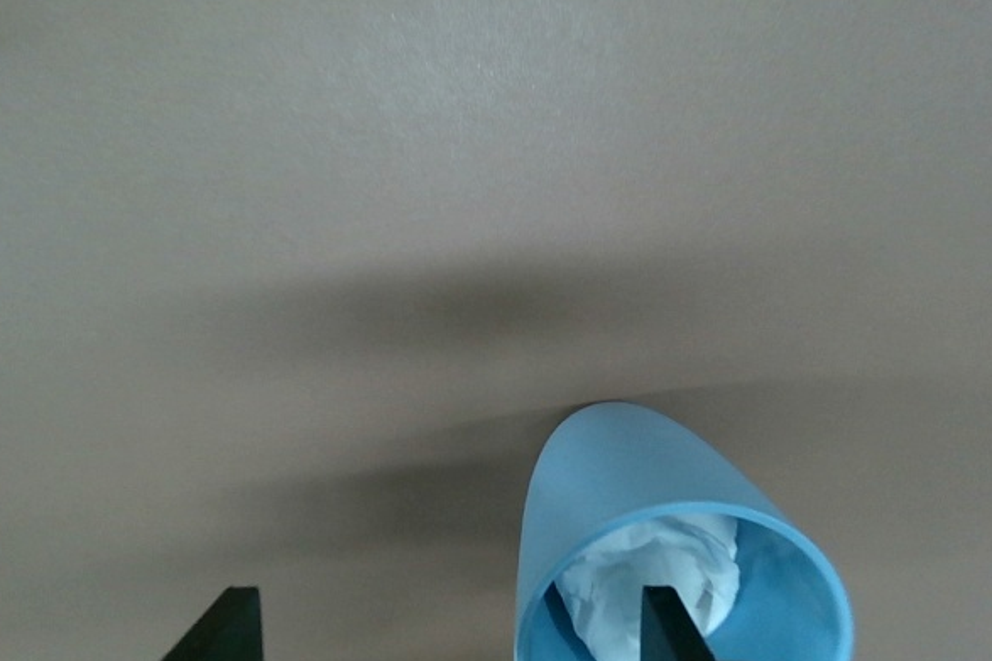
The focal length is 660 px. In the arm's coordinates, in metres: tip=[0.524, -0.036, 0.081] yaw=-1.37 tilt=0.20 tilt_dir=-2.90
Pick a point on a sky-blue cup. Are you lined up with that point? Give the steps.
Sky-blue cup: pixel (617, 465)
Where the gripper would land: (464, 449)
Error right in the picture ~ 0.046 m
Error up in the picture ~ 0.024 m, ignoring height (the point only appears below the landing spot because of the viewpoint)
Picture right, in the arm's axes = (cos(yaw), sin(yaw)) = (cos(-1.37), sin(-1.37)) = (0.199, -0.980)
Picture up, in the arm's axes = (-sin(yaw), cos(yaw)) = (0.980, 0.199)
Move = error right * picture right + error up * picture up = 0.046 * (0.199, -0.980) + 0.024 * (0.980, 0.199) = (0.033, -0.040) m
Goal = tip + move = (0.524, -0.036) + (0.033, -0.040) = (0.557, -0.076) m
Distance to move = sqrt(0.033**2 + (-0.040)**2) = 0.052 m
Lined up (within 0.02 m)? 0.052 >= 0.02, so no
